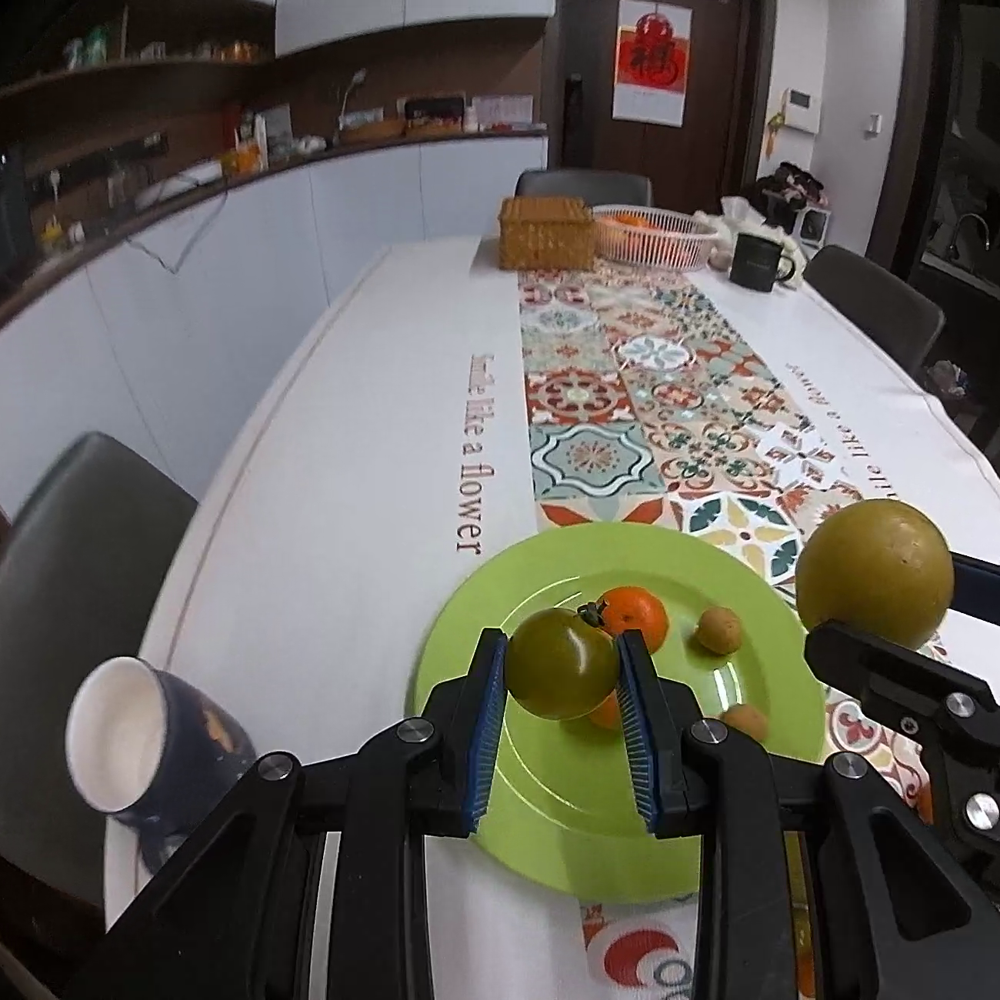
**5cm wide hole, the green tomato @ column 559, row 661 pass or not**
Yep.

**What is the depth value of the green plate @ column 564, row 825?**
18.5cm.

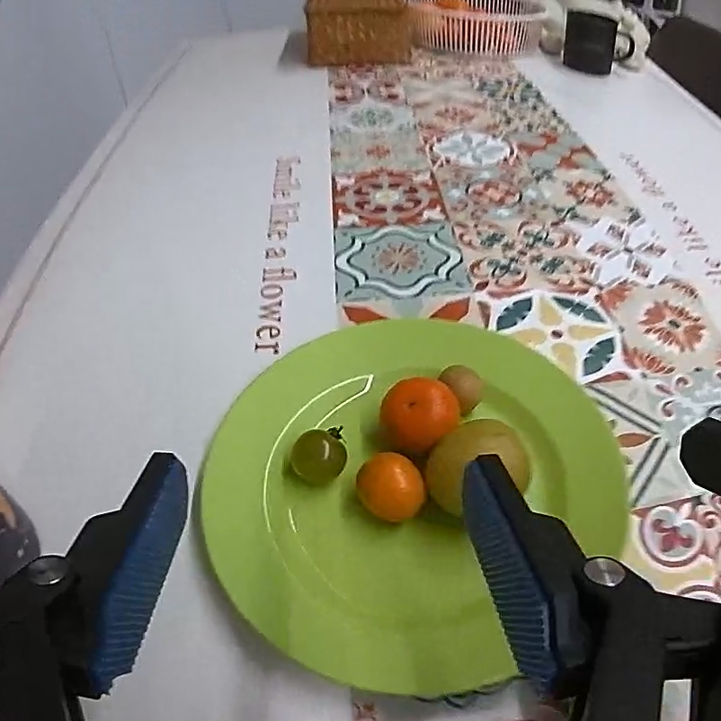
**What is the depth value of the green plate @ column 368, row 602?**
23.0cm.

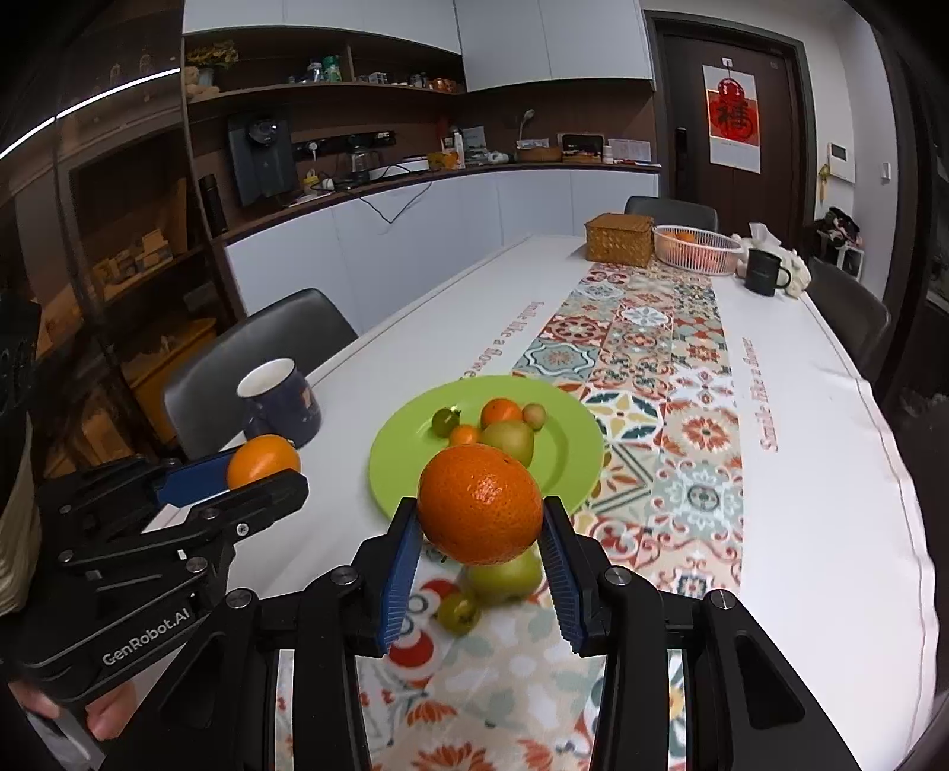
**What is the depth value of the dark mug @ column 278, row 397?**
34.6cm.

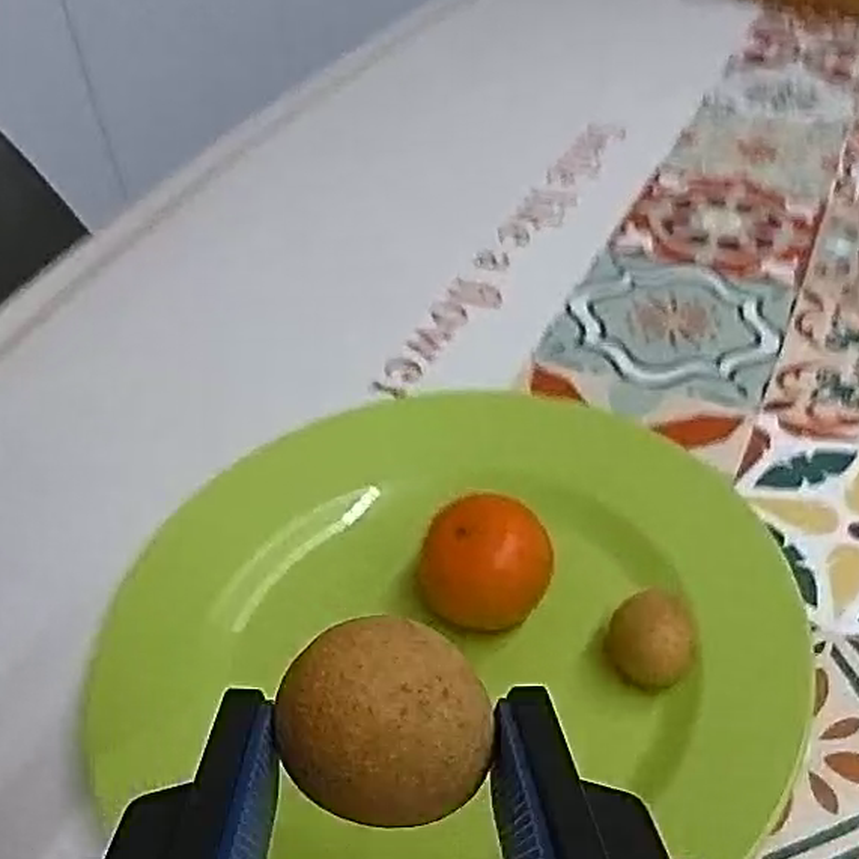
**What is the depth value of the tan round fruit @ column 382, row 716?**
11.0cm.

